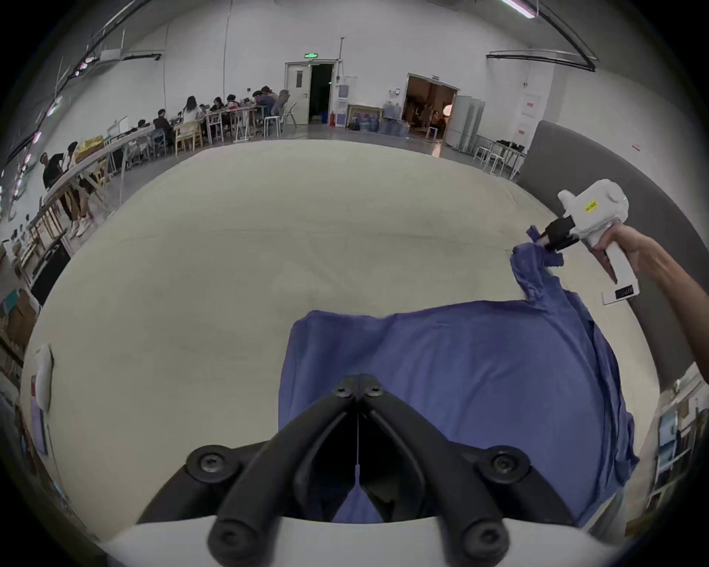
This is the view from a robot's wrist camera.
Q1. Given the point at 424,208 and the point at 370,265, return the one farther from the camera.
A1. point at 424,208

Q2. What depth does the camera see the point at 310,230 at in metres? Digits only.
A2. 0.335

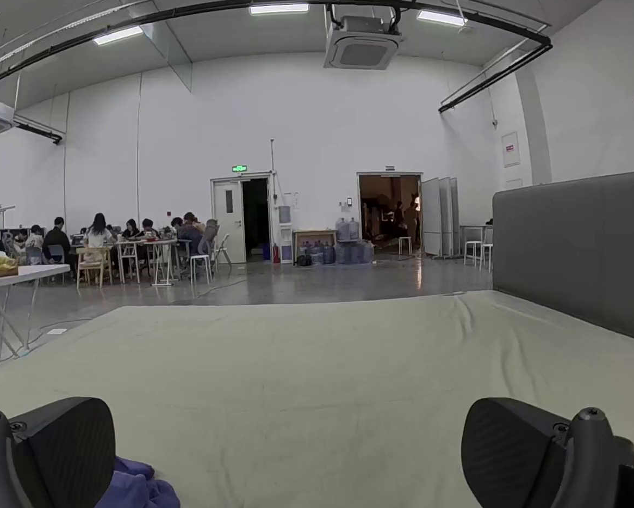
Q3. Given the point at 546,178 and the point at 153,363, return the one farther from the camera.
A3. point at 546,178

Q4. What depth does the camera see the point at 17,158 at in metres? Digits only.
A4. 6.086

